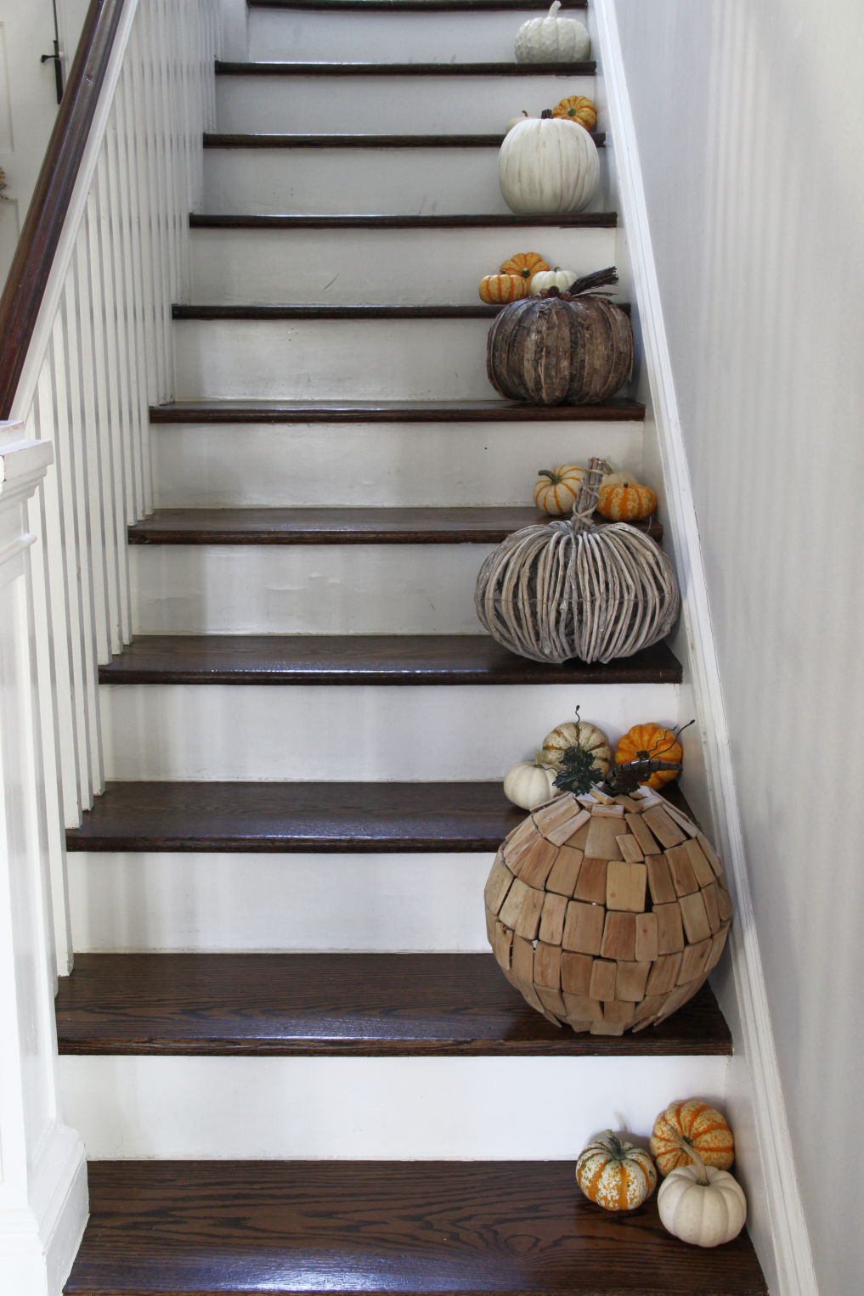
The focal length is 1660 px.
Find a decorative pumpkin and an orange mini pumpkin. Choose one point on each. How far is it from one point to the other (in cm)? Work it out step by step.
Decorative pumpkin: at (606, 906), depth ≈ 211.3 cm
Orange mini pumpkin: at (691, 1135), depth ≈ 225.5 cm
Offset across the image ≈ 35.9 cm
Depth offset = 225.5 − 211.3 = 14.2 cm
Total distance = √(offset across the image² + depth offset²) = √(35.9² + 14.2²) = 38.6 cm
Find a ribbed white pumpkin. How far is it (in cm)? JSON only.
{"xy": [548, 166], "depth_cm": 334.6}
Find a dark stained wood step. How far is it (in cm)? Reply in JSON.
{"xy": [336, 1005], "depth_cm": 232.6}
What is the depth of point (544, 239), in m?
3.329
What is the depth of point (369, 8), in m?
3.853
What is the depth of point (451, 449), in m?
2.991
